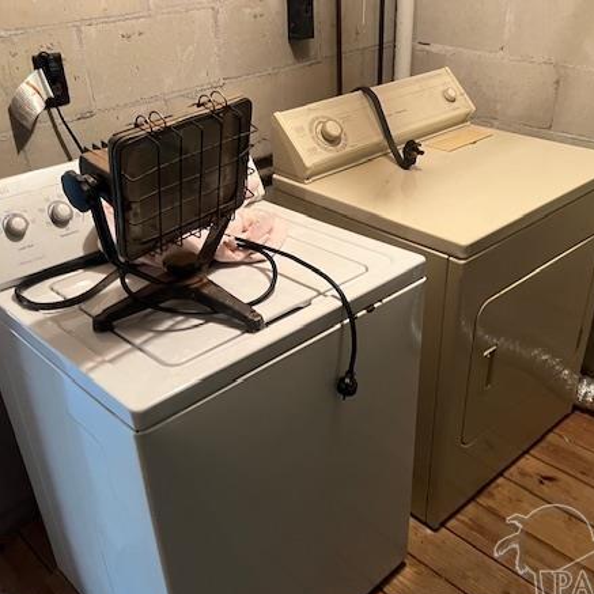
- the pink cloth @ (239, 226) depth from viewpoint: 7 feet.
- measured distance the pink cloth @ (239, 226) to the dryer lid @ (464, 188): 2 feet.
- the dryer lid @ (464, 188) distance from lens: 8 feet.
- the washer lid @ (208, 345) camera range: 6 feet.
- Distance (the spot at (295, 136), the washer lid @ (208, 345)): 3 feet.
- range the spot at (129, 156) to the heater black cord @ (136, 271): 1 foot.
- camera-to-heater black cord @ (136, 271) distance: 6 feet.
- Distance (the spot at (46, 0), the spot at (188, 469)): 4 feet.
